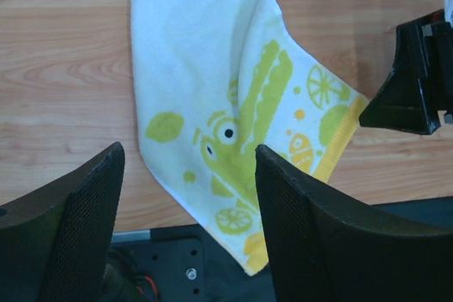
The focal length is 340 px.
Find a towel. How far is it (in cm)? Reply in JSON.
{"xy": [226, 85], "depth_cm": 36.1}
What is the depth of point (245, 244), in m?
0.354
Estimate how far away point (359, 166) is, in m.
0.382
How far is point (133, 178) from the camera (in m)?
0.346
